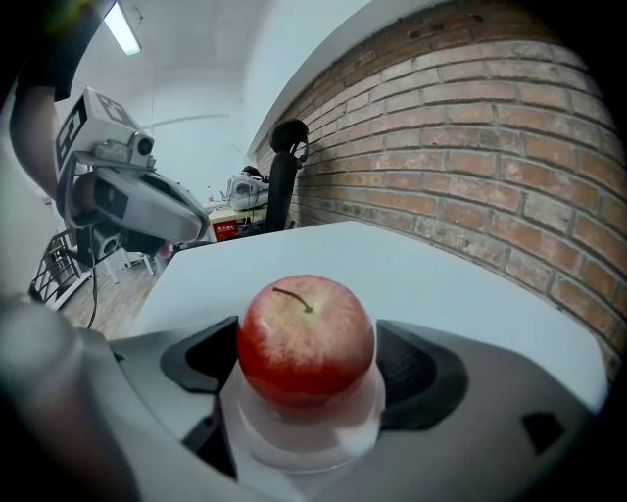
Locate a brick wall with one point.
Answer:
[508,166]

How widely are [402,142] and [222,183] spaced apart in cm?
230.9

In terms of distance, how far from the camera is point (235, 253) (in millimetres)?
316

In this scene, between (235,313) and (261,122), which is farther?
(261,122)

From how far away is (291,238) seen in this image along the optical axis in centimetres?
39.2

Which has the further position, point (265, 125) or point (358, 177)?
point (265, 125)

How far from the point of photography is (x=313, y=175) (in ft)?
2.473

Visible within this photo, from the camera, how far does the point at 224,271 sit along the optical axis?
254 millimetres

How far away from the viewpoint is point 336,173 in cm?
59.7

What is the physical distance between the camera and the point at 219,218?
0.934m

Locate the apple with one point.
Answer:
[306, 337]

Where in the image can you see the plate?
(304, 435)

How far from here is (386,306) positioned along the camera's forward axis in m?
0.177

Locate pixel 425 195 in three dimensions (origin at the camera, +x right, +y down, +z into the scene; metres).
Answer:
(0.305, -0.140, 0.313)

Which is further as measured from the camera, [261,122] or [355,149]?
[261,122]

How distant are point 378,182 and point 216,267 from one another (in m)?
0.513

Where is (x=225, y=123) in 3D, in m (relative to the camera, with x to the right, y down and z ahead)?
(-1.203, -1.841, 1.590)

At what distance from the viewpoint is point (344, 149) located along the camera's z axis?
0.519m

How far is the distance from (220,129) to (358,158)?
2.307 metres

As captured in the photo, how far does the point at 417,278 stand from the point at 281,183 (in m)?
0.502
